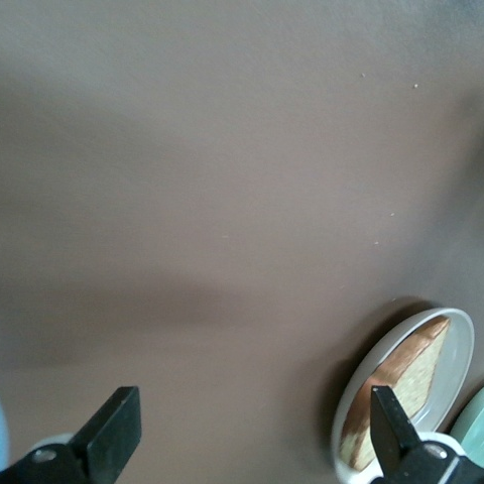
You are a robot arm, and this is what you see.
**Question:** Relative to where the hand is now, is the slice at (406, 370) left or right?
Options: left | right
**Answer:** right

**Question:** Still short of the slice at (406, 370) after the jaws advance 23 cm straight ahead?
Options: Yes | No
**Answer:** No

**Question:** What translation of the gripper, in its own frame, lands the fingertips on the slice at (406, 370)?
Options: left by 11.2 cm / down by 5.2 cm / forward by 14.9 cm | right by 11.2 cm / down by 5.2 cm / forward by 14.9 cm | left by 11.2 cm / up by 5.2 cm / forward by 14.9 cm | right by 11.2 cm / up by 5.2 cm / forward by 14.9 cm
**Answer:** right by 11.2 cm / down by 5.2 cm / forward by 14.9 cm

